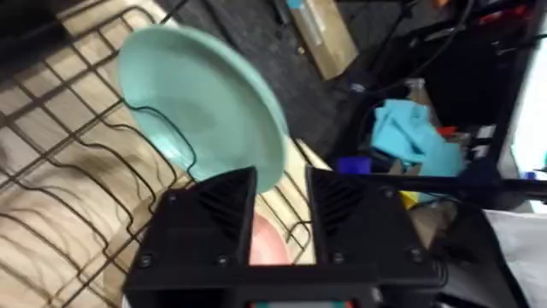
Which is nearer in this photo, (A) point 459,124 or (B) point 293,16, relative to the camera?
(B) point 293,16

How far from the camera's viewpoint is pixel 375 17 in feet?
6.885

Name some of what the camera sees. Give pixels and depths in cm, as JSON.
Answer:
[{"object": "teal plate", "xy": [205, 102], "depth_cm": 28.6}, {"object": "black rack", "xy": [77, 162], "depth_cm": 29.4}]

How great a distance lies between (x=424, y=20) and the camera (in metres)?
2.413

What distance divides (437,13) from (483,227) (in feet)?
6.985

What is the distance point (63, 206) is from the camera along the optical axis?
0.947 feet

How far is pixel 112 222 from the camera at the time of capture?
0.312m

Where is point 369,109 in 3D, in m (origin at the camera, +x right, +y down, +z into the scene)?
(0.515, -0.226, 1.747)

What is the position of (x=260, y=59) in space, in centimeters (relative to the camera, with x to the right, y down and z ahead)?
(-8.1, -42.7, 148.5)

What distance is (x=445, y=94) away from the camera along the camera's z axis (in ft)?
6.219

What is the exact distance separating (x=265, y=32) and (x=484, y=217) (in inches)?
46.45

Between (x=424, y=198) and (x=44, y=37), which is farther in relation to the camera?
(x=424, y=198)

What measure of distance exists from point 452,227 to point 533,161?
539 mm

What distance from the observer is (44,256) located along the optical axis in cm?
27.9

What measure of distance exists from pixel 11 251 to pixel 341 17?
1759 mm

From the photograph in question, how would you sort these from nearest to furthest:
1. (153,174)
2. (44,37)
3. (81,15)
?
(44,37) < (81,15) < (153,174)

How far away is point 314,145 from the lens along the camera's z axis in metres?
1.682

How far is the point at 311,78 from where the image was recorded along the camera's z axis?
1693 millimetres
